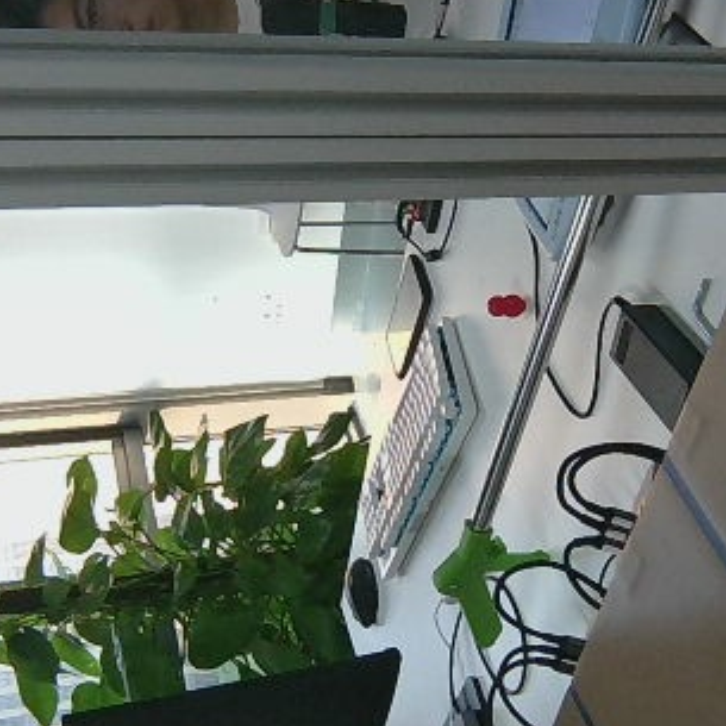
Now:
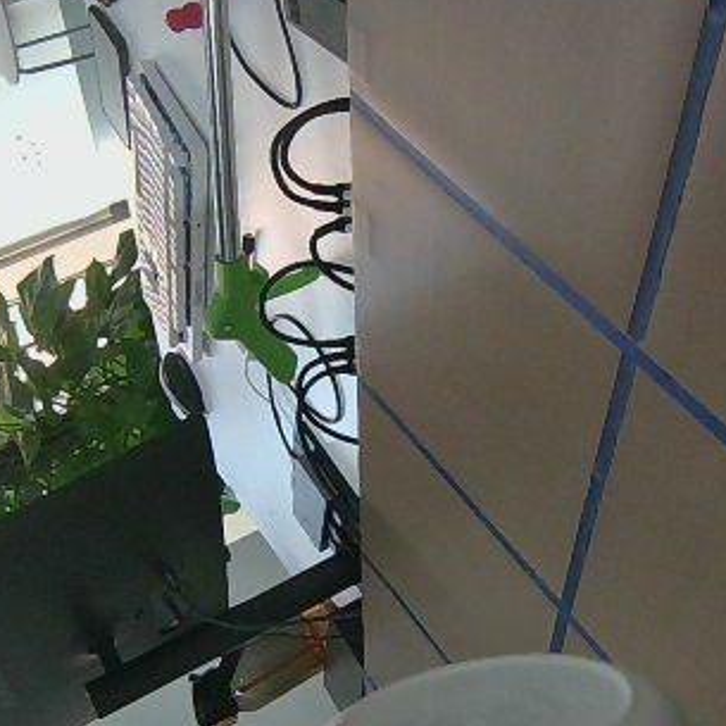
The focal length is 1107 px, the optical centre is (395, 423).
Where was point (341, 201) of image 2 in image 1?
[608, 523]
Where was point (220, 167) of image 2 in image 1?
[500, 448]
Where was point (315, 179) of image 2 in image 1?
[592, 498]
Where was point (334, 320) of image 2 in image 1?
[552, 614]
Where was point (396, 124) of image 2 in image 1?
[703, 504]
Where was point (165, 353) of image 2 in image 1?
[357, 556]
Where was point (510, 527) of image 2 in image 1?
out of view
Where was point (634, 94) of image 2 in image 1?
out of view
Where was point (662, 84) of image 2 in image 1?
out of view
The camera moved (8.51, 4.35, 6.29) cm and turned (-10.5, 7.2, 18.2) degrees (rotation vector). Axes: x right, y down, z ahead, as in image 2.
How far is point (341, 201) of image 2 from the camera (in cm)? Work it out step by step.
In image 1: (608, 523)
Lens distortion: small
Without the rotation = (608, 523) rotated by (10.5, -7.2, -18.2) degrees = (457, 274)
Shift in x = 457 - 341 = 116 px
Pixels from centre = 457 - 395 = 62 px
Depth = (focal length · move right - pixels from centre · move ahead) / shift = (1107 · 8.51 - 62 · 6.29) / 116 = (9420.57 - 389.98) / 116 = 9030.59 / 116 = 77.8 cm
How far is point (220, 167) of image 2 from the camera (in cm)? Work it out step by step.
In image 1: (500, 448)
Lens distortion: small
Without the rotation = (500, 448) rotated by (10.5, -7.2, -18.2) degrees = (333, 235)
Shift in x = 333 - 220 = 113 px
Pixels from centre = 333 - 395 = -62 px
Depth = (focal length · move right - pixels from centre · move ahead) / shift = (1107 · 8.51 - (-62) · 6.29) / 113 = (9420.57 - (-389.98)) / 113 = 9810.55 / 113 = 86.8 cm
